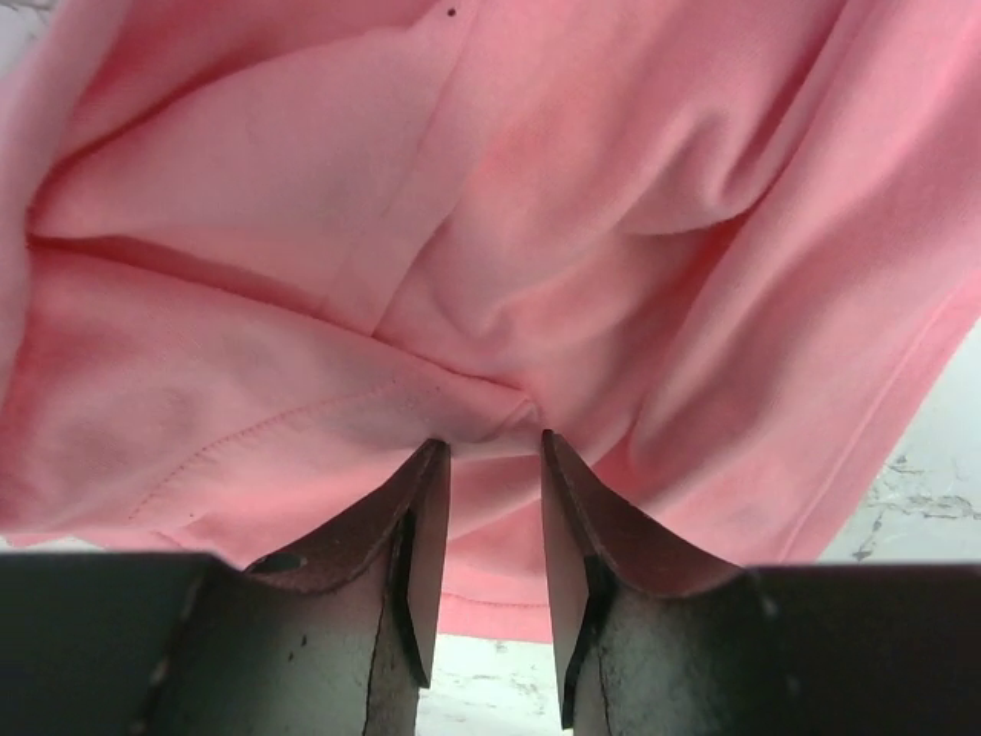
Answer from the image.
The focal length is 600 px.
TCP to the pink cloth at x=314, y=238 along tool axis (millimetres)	11
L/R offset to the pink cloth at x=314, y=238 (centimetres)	3 left
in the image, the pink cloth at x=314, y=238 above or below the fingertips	above
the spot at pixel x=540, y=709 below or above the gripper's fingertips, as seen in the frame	below
